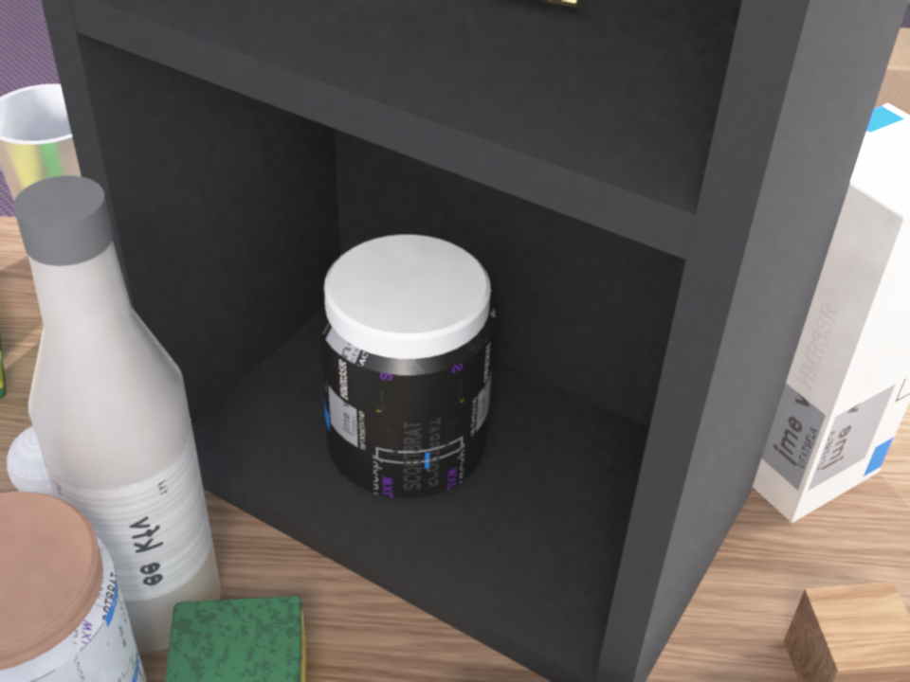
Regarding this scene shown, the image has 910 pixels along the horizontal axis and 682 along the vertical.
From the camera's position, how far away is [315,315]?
2.195ft

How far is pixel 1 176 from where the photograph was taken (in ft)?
7.100

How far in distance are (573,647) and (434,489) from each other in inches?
4.16

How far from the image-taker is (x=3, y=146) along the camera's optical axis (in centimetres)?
64.1

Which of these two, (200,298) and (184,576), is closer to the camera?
(184,576)

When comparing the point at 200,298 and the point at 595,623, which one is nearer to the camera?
the point at 595,623

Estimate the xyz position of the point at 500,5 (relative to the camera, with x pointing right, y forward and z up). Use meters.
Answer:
(0.017, 0.420, 0.127)

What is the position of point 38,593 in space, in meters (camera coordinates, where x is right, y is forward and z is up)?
(-0.148, 0.396, -0.090)

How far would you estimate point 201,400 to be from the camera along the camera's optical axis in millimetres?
598

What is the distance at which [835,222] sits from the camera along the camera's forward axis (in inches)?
18.57

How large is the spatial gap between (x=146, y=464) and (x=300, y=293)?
0.732ft

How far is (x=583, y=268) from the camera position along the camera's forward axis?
57.0cm

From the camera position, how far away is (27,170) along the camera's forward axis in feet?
2.131

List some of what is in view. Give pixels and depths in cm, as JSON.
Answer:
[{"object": "bottle", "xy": [114, 411], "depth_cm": 41.8}]

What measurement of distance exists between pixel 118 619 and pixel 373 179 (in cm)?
28.4

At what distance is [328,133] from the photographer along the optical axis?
606mm

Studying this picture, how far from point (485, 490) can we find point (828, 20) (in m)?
0.329

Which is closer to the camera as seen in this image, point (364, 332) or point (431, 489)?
point (364, 332)
